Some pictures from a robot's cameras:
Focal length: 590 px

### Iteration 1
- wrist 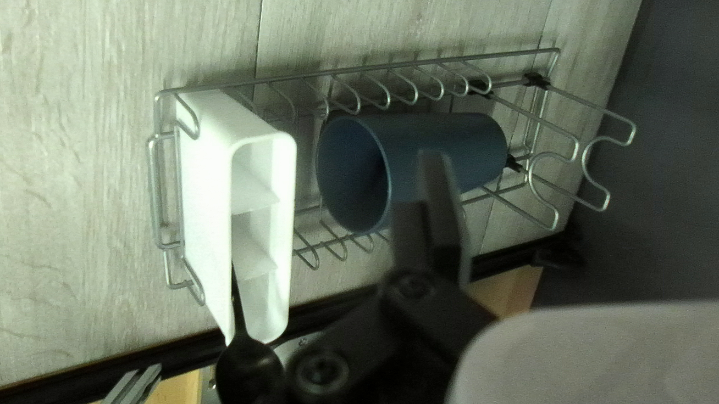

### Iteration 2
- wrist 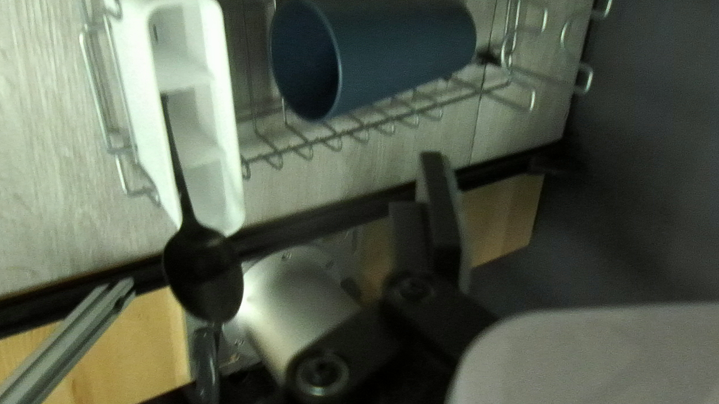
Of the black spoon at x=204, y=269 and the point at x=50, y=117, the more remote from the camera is the point at x=50, y=117.
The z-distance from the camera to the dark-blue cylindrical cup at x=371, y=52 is 39.8 cm.
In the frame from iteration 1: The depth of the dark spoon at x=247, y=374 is 36.8 cm.
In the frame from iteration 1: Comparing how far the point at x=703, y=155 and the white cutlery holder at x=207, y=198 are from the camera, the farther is the point at x=703, y=155.
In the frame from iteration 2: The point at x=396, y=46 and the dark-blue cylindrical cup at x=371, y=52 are 2.5 cm apart.
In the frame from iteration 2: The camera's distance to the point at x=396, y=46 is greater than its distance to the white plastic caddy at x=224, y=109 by 5.9 cm.
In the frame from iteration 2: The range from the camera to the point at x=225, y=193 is 38.2 cm.
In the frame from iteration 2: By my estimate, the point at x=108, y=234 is 45.8 cm from the camera.
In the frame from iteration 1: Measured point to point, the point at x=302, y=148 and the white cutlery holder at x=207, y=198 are 13.2 cm apart.
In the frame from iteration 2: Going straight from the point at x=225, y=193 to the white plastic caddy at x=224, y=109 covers 5.8 cm.
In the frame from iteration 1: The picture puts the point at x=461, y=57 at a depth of 52.6 cm.
